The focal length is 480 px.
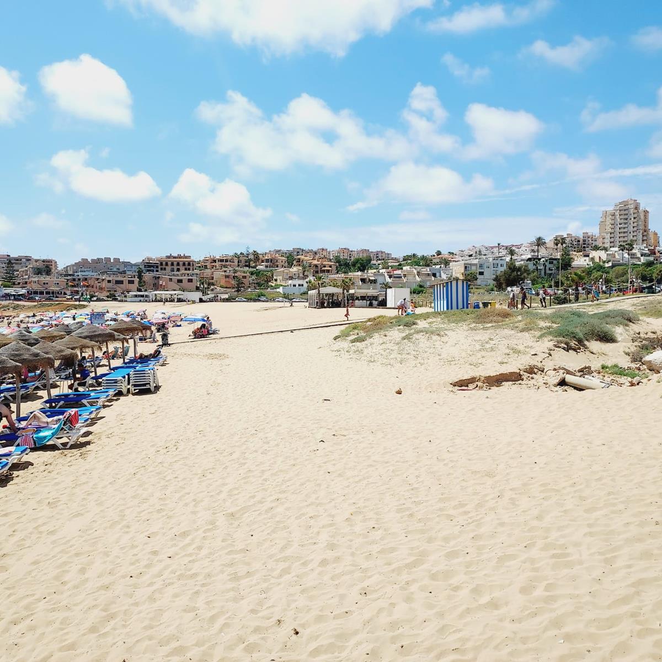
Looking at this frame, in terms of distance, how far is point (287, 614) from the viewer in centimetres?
444

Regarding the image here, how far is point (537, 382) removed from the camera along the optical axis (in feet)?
44.1

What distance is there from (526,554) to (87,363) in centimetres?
2024

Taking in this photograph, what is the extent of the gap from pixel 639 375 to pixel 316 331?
1887 cm

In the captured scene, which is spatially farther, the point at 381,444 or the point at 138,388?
the point at 138,388

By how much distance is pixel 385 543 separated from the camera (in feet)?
18.0

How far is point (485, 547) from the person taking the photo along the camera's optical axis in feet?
17.0

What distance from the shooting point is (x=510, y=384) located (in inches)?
525

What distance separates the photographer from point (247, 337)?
3072 cm

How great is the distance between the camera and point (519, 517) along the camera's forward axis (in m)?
5.75

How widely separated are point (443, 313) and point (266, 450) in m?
19.1

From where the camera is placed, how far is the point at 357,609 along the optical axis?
440cm

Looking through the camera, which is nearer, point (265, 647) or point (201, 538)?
point (265, 647)

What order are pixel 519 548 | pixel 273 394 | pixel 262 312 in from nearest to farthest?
pixel 519 548 < pixel 273 394 < pixel 262 312

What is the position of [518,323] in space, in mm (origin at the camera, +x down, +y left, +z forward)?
(-336, -7896, 20141)

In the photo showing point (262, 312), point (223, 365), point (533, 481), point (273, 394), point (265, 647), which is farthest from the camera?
point (262, 312)

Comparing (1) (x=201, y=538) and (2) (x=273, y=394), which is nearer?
(1) (x=201, y=538)

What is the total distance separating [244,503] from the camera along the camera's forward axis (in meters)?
6.79

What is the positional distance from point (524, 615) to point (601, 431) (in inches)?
215

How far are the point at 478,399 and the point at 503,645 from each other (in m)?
8.55

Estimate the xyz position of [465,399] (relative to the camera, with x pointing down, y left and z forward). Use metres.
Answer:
(1.71, -3.35, 11.95)

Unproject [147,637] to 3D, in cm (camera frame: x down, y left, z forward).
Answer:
(273, 164, 427)

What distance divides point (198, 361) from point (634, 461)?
702 inches
